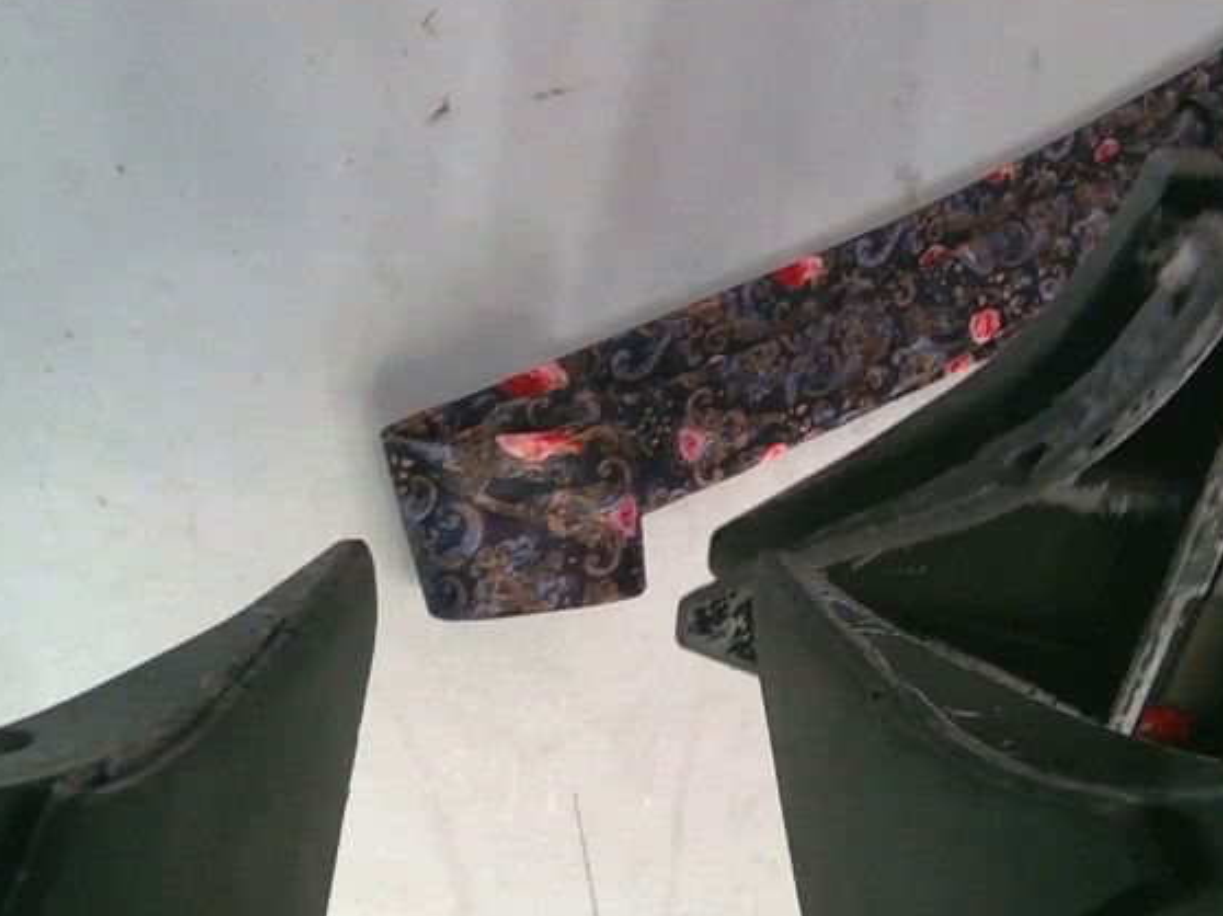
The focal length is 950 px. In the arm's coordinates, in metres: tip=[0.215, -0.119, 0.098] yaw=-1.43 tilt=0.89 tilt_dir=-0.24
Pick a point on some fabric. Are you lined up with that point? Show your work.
Fabric: pixel (535, 465)
Where the gripper would land if it went straight down: (431, 519)
Offset right in the picture ≈ 0.022 m
Offset up in the picture ≈ 0.012 m
Picture right, in the arm's axes = (cos(yaw), sin(yaw)) = (cos(-1.43), sin(-1.43)) = (0.140, -0.990)
Picture up, in the arm's axes = (-sin(yaw), cos(yaw)) = (0.990, 0.140)
Move = offset right × picture right + offset up × picture up = 0.022 × (0.140, -0.990) + 0.012 × (0.990, 0.140) = (0.015, -0.020) m
Goal = tip + move = (0.215, -0.119) + (0.015, -0.020) = (0.230, -0.139) m
Distance to move = √(0.015² + (-0.020)²) = 0.025 m
Lined up (within 0.02 m)? 0.025 ≥ 0.02, so no
